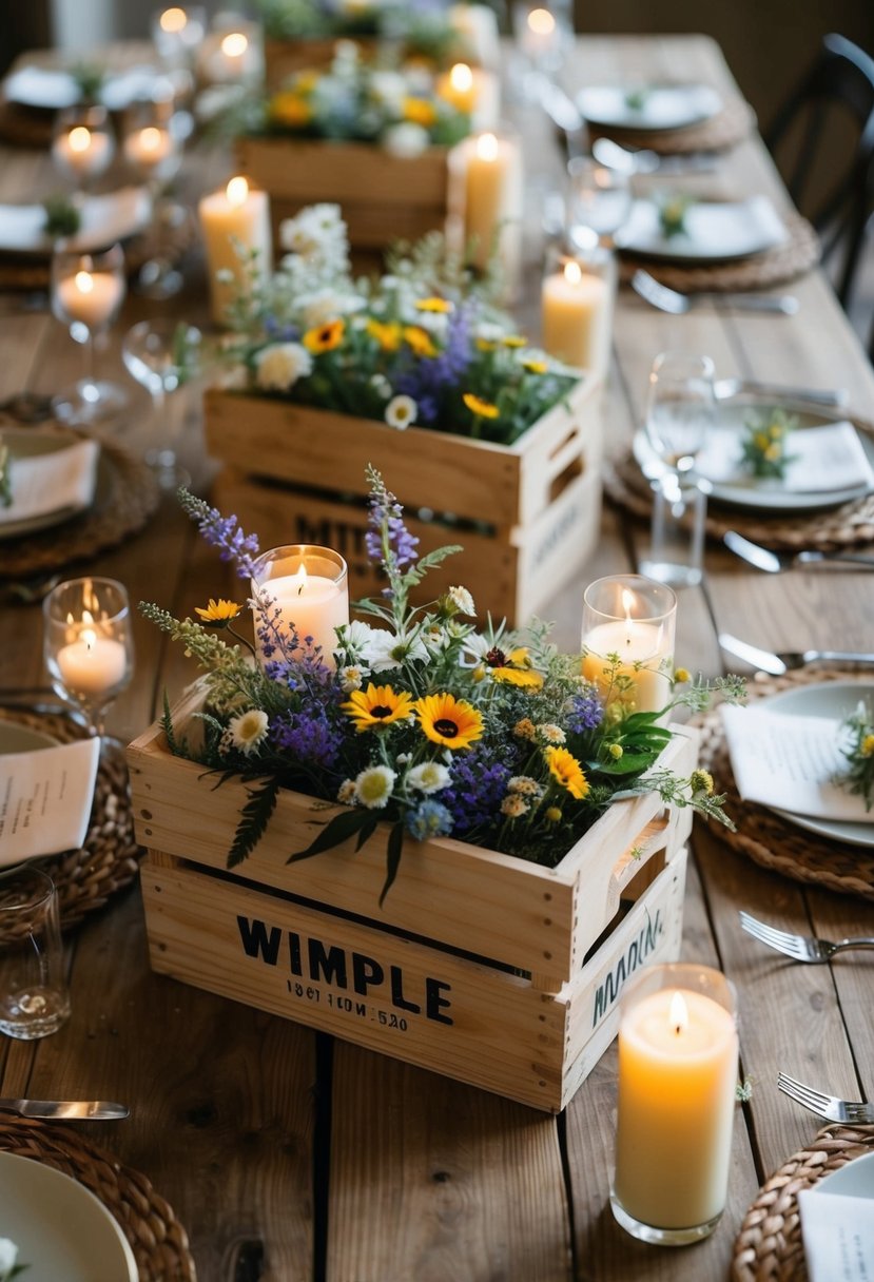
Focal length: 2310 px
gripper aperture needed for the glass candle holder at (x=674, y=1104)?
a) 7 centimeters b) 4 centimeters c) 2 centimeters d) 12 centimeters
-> a
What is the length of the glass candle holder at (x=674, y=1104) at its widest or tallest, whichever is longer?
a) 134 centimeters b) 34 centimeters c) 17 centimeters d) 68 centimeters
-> c
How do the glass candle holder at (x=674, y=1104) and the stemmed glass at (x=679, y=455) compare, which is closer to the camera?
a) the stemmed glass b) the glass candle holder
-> b
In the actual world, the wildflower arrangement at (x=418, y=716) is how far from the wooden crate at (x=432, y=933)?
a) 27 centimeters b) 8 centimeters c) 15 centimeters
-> c
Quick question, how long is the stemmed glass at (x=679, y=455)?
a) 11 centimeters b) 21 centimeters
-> b
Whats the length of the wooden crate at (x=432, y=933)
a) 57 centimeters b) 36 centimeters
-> b
